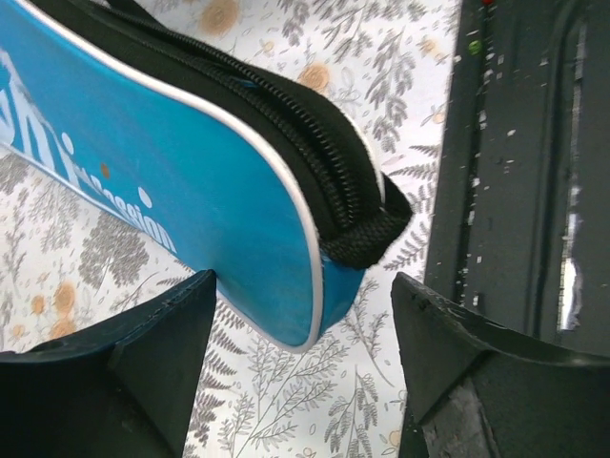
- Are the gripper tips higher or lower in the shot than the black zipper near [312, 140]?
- Lower.
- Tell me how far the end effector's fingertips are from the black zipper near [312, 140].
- Roughly 2.6 in.
